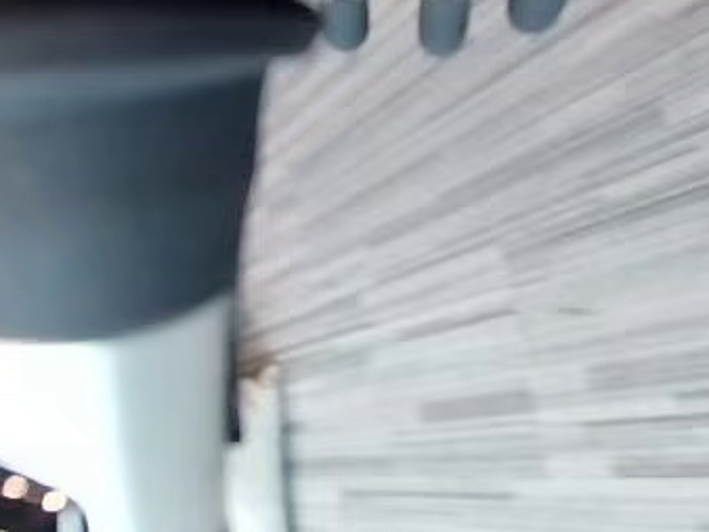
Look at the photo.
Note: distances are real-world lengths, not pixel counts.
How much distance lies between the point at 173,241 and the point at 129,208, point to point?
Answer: 1.3 centimetres
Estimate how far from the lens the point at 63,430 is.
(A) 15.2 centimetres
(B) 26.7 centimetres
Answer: A
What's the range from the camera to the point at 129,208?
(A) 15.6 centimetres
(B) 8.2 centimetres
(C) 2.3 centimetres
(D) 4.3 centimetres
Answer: B
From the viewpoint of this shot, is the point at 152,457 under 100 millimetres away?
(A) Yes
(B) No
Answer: B
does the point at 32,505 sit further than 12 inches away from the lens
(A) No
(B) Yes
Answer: A
